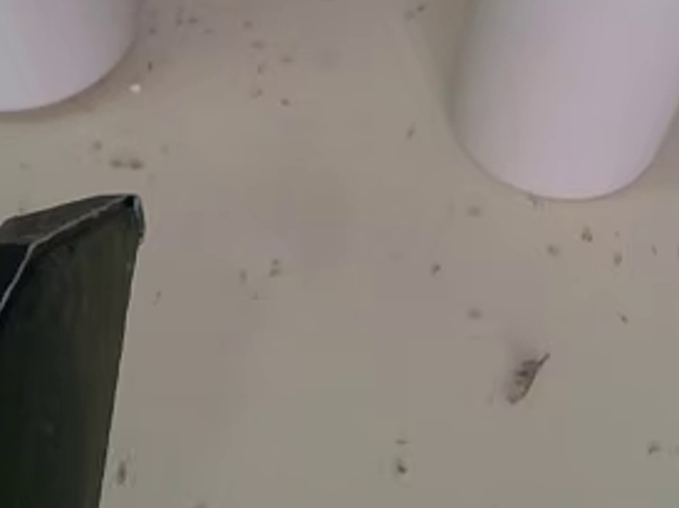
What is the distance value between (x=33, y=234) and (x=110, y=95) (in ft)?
0.884

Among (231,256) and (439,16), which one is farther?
(439,16)

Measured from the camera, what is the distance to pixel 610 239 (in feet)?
1.065

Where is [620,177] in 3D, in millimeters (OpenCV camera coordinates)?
(94, -26, 326)

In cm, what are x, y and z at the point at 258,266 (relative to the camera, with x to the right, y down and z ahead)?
(-2.5, 0.3, 30.8)

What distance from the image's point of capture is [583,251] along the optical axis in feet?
1.054

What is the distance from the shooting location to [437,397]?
0.289 metres

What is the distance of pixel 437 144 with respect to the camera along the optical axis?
13.45 inches

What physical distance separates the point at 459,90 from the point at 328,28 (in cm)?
6.8

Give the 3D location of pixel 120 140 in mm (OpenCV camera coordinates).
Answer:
(-74, -39, 330)

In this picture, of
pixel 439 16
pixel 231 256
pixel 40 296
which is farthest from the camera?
pixel 439 16

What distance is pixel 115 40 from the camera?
13.13 inches

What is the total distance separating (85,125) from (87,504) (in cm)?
26.0

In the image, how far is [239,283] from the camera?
304 mm

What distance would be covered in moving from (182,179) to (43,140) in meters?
0.049

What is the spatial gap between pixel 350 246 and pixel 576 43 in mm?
95

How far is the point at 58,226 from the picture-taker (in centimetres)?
8.7

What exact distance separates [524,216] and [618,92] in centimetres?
5.7

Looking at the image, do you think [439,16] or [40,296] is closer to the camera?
[40,296]

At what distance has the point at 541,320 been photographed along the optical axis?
1.003ft

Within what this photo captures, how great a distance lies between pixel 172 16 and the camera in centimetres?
36.5

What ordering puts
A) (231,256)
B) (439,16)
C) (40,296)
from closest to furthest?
(40,296) → (231,256) → (439,16)
